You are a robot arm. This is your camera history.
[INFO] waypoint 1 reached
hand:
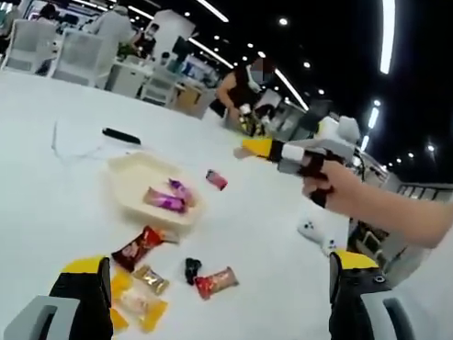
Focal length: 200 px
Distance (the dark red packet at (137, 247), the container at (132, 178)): 17.5 cm.
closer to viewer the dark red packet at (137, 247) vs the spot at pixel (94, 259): The spot at pixel (94, 259).
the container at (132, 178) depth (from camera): 36.9 cm.
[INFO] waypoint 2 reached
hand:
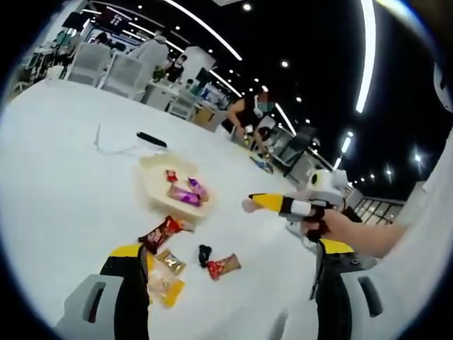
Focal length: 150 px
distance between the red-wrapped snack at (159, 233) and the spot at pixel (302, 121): 603.1 cm.
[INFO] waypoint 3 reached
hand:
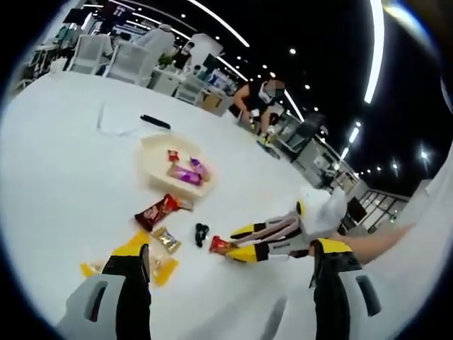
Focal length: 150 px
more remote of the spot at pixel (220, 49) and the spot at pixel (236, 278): The spot at pixel (220, 49).
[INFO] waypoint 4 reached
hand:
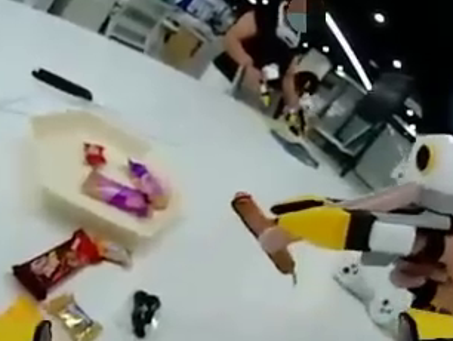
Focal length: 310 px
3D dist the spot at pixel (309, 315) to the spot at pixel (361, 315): 19.0 cm.
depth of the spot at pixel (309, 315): 42.3 cm.
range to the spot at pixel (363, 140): 195.0 cm.
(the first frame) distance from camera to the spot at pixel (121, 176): 35.1 cm.
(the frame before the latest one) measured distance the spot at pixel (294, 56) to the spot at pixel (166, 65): 323.0 cm.
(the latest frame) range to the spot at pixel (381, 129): 189.7 cm.
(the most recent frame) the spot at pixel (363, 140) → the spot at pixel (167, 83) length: 148.9 cm.
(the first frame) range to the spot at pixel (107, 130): 45.1 cm.
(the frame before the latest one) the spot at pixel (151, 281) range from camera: 13.8 cm.
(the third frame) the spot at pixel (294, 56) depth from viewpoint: 285.2 cm.
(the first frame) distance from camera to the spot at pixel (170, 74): 273.4 cm.
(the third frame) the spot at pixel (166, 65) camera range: 215.6 cm.
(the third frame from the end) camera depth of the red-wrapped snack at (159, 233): 21.4 cm.
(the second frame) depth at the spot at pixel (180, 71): 323.6 cm.
